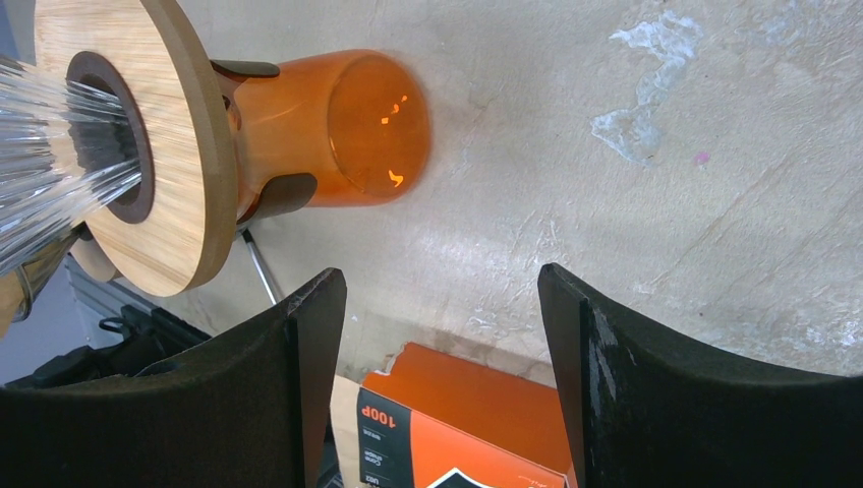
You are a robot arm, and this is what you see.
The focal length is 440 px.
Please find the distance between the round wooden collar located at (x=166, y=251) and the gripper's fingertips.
Roughly 4.0 in.
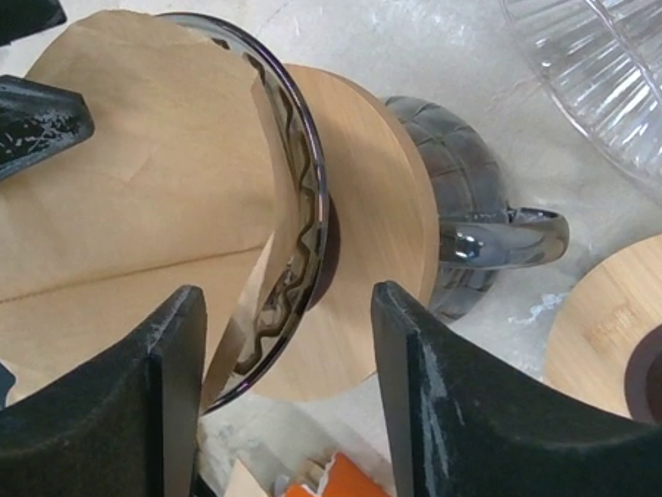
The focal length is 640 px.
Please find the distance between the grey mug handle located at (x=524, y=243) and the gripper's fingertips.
Roughly 4.1 in.
